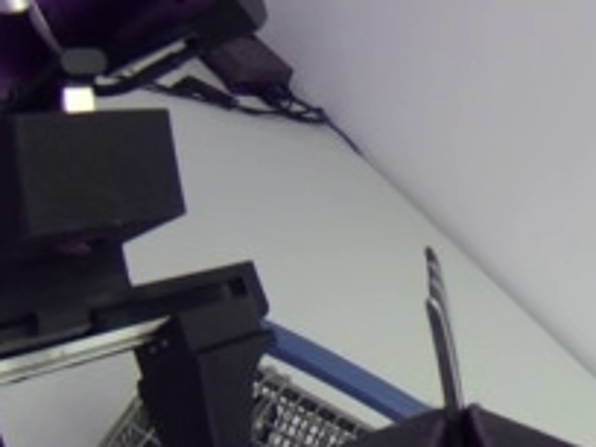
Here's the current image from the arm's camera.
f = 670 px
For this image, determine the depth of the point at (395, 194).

~103.2cm

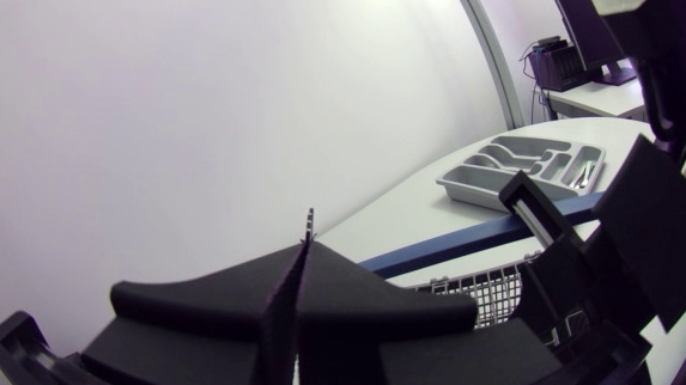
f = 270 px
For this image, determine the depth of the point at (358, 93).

~79.3cm

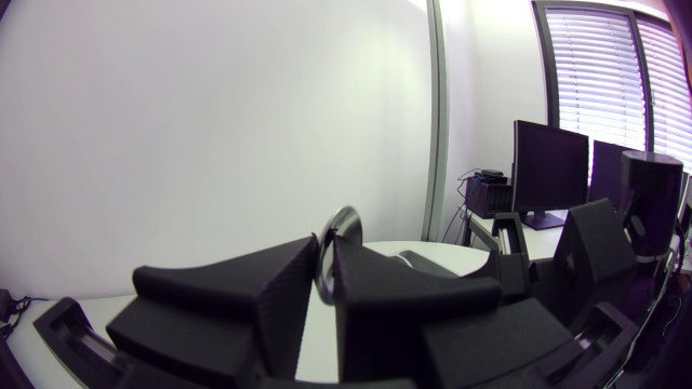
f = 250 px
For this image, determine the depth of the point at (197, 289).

~3.9cm

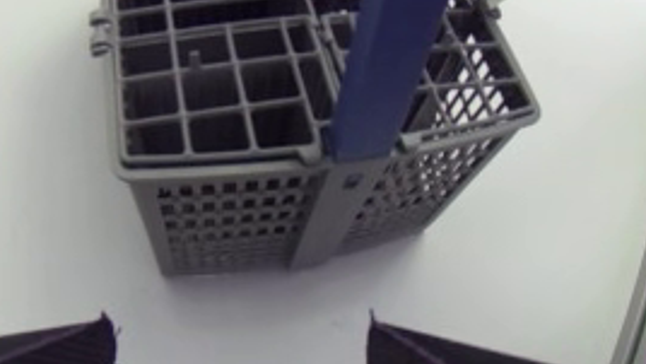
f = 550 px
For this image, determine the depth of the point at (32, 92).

~29.1cm

